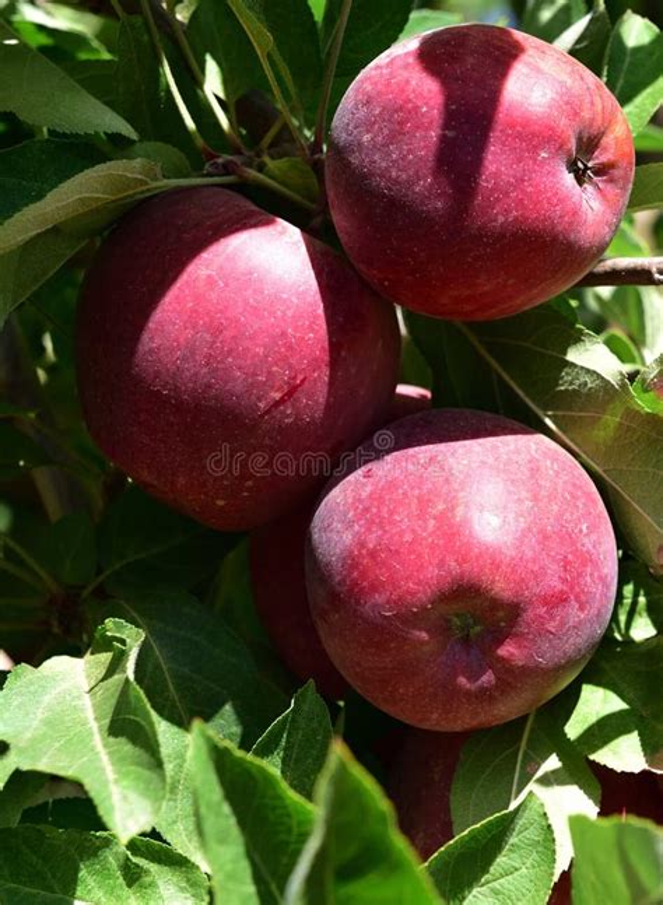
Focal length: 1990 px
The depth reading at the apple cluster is 46.7 cm.
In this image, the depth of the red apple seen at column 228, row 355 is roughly 46.0 cm.
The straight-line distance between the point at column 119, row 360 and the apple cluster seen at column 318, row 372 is 4.7 cm.
